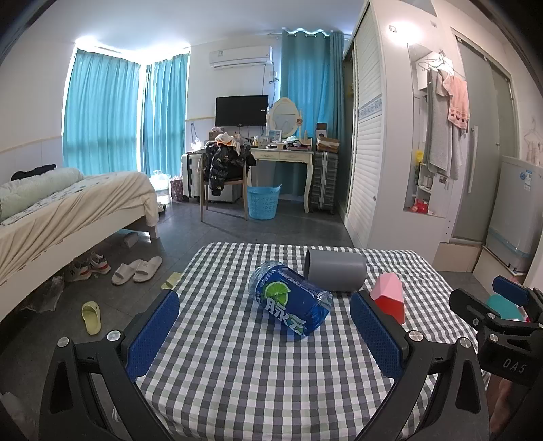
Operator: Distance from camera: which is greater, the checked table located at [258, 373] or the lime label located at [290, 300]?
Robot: It's the lime label.
